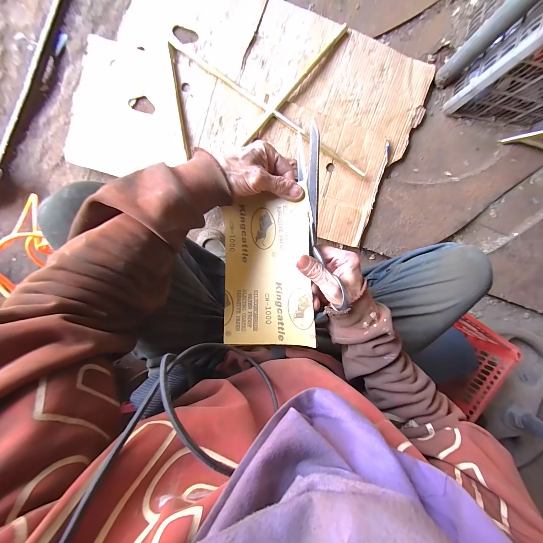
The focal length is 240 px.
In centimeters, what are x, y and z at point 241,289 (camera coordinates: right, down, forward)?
(-4.5, 2.7, 35.9)

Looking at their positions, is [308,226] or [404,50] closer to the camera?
[308,226]

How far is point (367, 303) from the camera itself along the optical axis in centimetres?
29.4

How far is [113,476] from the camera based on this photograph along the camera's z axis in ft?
0.485

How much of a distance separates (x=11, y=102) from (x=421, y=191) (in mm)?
1123

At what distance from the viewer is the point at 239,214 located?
35.5cm

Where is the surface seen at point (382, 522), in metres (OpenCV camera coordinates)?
(0.045, 0.101, 0.095)

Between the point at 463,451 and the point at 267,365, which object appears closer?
the point at 463,451

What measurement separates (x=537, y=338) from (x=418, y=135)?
27.41 inches

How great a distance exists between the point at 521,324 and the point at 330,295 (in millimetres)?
820

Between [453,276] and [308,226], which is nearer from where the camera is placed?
[308,226]

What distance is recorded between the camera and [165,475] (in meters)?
0.173

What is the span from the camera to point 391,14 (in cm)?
61.3

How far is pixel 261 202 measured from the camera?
1.106 feet

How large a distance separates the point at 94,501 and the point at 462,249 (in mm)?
487

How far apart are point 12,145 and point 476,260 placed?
104.9 centimetres

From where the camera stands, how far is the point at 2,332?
0.571 feet

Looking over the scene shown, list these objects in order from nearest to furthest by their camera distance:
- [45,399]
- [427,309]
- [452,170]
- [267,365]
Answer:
1. [45,399]
2. [267,365]
3. [427,309]
4. [452,170]

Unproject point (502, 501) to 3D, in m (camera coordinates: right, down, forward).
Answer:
(0.200, 0.199, 0.205)

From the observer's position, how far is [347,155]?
63.8cm

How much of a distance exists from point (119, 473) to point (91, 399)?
0.068 m

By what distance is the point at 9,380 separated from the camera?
0.158 metres

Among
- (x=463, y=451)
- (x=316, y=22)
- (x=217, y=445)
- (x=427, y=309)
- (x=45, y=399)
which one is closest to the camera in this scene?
(x=45, y=399)
